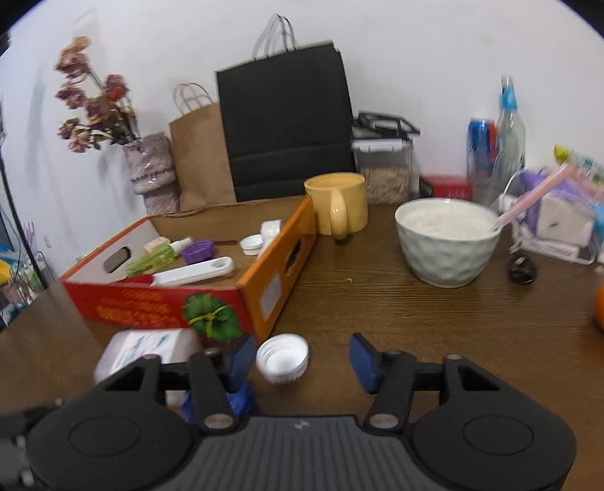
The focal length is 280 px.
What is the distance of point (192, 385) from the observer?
0.233 feet

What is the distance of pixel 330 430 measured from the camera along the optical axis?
53 mm

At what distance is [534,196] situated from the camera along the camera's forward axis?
7.70 inches

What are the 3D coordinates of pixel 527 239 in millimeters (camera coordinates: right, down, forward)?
(310, -45, 295)

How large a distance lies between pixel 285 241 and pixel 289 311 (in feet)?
0.233

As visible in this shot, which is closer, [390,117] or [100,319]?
[100,319]

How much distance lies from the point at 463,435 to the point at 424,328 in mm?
203

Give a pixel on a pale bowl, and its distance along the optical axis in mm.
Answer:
(445, 261), 244 mm

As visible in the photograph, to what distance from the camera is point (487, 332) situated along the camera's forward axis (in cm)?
20.9

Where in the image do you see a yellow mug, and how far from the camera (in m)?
(337, 204), 0.363 m

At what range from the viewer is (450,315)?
23.9 centimetres

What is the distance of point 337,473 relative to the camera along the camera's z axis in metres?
0.041

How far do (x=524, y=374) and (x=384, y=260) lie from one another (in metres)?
0.220

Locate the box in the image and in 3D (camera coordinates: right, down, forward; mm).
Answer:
(151,306), at (-149, 34, 246)

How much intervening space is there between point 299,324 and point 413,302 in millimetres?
116

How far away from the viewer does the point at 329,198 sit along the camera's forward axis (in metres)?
0.390

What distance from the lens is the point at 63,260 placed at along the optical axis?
1.229 metres

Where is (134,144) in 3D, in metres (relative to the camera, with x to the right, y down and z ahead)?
(-0.430, -0.324, 0.567)

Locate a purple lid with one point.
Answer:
[198,250]

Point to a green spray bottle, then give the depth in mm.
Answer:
(155, 259), 411 mm

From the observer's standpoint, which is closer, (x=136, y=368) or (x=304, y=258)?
(x=136, y=368)

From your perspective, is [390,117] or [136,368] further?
[390,117]

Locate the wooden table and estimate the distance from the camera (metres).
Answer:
[415,302], 0.265 metres
